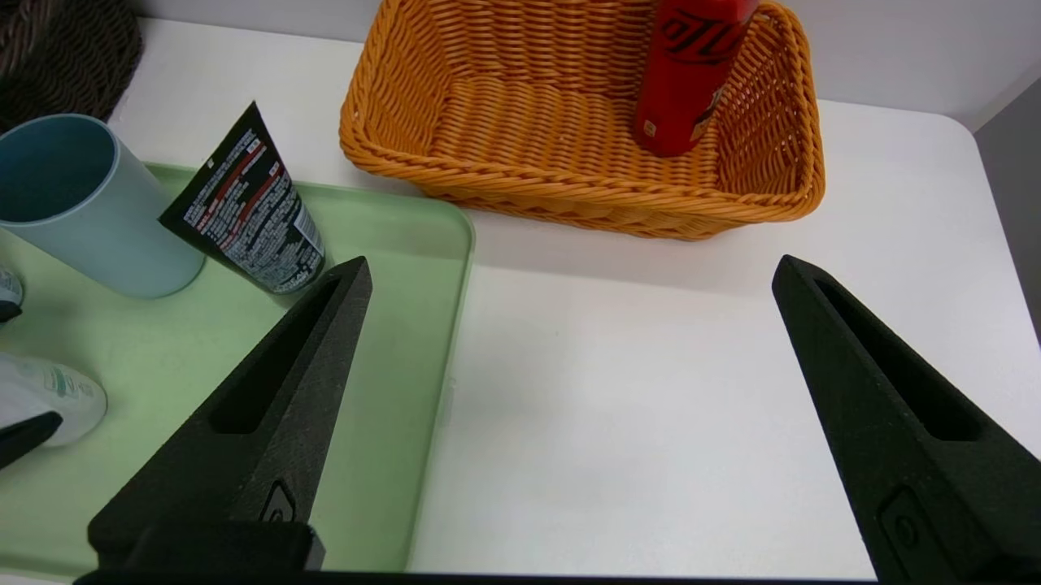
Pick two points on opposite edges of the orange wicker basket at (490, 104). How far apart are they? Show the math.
True size: about 29.7 cm
Edges: (342, 113), (818, 122)
Size in the image = sqrt((818 - 342)^2 + (122 - 113)^2) = 476 px
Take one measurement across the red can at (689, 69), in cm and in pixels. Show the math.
True size: about 5.4 cm
Edges: (648, 53), (724, 84)
Size in the image = sqrt((724 - 648)^2 + (84 - 53)^2) = 82 px
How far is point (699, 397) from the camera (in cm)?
34.4
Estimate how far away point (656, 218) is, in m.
0.358
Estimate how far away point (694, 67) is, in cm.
32.8
